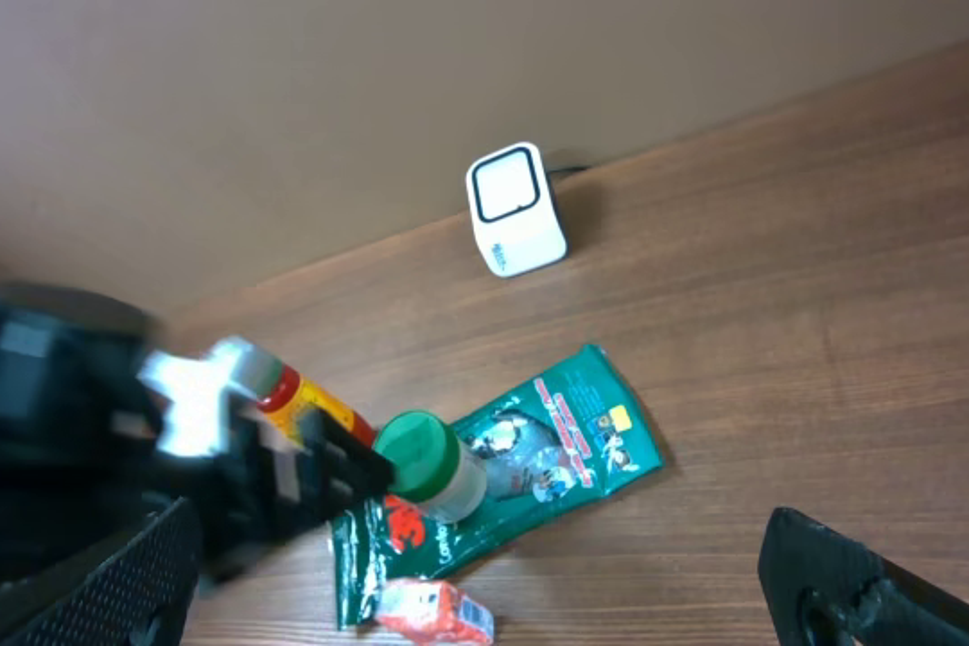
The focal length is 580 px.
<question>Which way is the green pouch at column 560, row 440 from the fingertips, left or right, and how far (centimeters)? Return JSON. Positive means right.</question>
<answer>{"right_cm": 6.3}</answer>
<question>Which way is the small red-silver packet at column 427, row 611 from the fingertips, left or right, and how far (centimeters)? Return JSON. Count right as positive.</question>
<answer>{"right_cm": -3.5}</answer>
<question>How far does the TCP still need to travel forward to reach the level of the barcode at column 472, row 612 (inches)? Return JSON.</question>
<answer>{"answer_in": 8.1}</answer>
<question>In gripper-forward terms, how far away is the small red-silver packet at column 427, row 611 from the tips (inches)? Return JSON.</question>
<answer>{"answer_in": 7.4}</answer>
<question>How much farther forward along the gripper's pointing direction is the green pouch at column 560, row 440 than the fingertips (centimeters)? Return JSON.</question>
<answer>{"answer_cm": 31.6}</answer>
